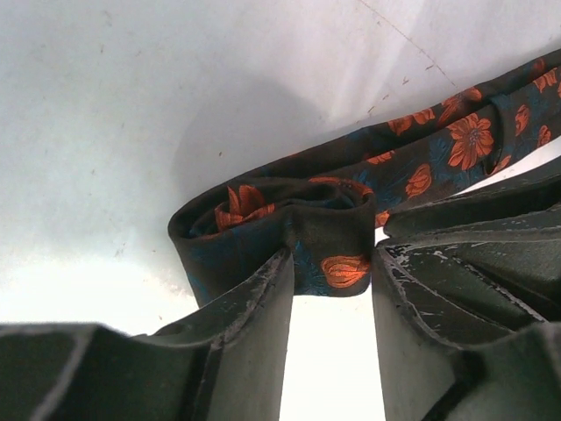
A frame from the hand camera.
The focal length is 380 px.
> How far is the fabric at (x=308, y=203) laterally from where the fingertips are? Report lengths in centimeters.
About 0.7 centimeters to the left, I think.
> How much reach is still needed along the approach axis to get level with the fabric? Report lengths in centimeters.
Around 1.0 centimeters forward.
